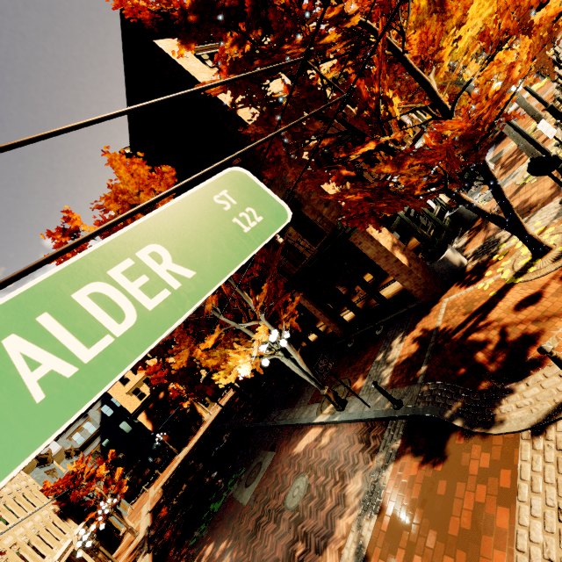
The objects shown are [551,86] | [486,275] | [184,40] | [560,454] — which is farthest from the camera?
[551,86]

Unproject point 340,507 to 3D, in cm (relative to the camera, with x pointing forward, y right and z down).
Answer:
(643, 136, 517)

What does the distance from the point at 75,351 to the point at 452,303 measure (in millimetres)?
9547

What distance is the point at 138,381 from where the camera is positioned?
38.5 m

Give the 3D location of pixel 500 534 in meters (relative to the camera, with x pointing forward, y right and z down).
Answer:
(3.71, 2.90, 3.34)

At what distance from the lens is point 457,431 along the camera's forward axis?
17.5ft

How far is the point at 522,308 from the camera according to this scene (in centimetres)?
605

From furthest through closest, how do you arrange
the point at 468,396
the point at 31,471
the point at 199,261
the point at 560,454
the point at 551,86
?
the point at 31,471 > the point at 551,86 > the point at 468,396 > the point at 560,454 > the point at 199,261

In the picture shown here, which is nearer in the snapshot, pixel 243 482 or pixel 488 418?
pixel 488 418

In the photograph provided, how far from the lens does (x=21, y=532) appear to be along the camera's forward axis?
678 inches

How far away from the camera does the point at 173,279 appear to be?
123 centimetres

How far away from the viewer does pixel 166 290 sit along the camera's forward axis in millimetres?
1201

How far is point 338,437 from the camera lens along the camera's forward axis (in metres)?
8.55

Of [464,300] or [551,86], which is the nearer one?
[464,300]

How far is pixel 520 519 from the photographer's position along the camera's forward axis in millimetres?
3654

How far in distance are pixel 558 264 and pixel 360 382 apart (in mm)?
6199

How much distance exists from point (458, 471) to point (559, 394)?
6.58 feet

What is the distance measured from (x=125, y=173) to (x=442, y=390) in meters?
9.73

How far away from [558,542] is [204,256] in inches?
201

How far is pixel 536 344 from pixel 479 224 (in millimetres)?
7237

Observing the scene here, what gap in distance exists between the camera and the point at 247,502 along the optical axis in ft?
34.3

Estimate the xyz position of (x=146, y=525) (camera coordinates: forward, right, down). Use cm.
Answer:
(2105, -1010, 1832)
